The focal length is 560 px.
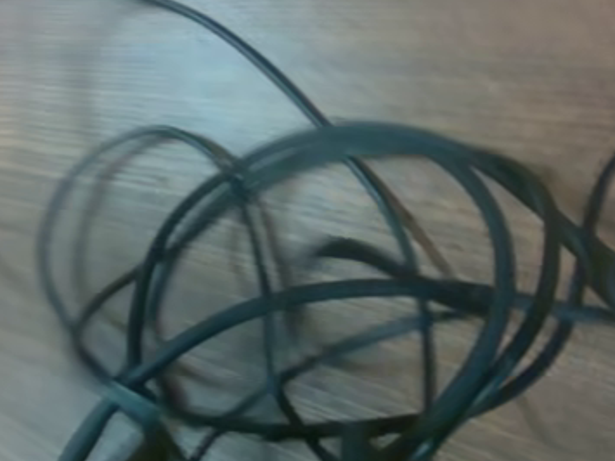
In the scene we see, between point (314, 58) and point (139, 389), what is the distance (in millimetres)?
149

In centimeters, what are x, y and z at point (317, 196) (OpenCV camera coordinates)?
(0.3, -1.2, 19.5)

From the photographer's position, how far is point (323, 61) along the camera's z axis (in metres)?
0.195

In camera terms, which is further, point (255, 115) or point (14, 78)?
point (14, 78)

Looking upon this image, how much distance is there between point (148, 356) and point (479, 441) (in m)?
0.130

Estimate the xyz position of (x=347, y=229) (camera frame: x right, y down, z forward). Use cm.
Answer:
(1.3, 0.0, 19.1)

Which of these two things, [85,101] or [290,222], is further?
[85,101]

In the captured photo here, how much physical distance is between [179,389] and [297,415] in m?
0.052

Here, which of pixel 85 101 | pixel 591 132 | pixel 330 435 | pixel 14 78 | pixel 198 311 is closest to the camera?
pixel 591 132

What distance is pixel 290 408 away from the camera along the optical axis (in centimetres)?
19.9

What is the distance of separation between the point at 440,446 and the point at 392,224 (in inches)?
2.80

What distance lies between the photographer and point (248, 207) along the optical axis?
0.207 metres

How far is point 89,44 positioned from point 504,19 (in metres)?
0.171

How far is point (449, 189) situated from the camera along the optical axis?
177mm

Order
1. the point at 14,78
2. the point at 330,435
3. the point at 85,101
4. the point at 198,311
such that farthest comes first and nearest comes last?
the point at 14,78, the point at 85,101, the point at 198,311, the point at 330,435

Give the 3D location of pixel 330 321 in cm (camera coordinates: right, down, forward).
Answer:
(0.7, 3.1, 19.3)

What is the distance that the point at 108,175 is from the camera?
23.7 cm

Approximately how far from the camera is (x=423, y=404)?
0.590 ft

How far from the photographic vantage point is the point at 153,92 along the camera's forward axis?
0.743ft

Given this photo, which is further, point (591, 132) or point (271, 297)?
point (271, 297)

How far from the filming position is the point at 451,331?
0.578 ft

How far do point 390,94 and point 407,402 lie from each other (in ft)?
0.325

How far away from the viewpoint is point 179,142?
0.724 ft
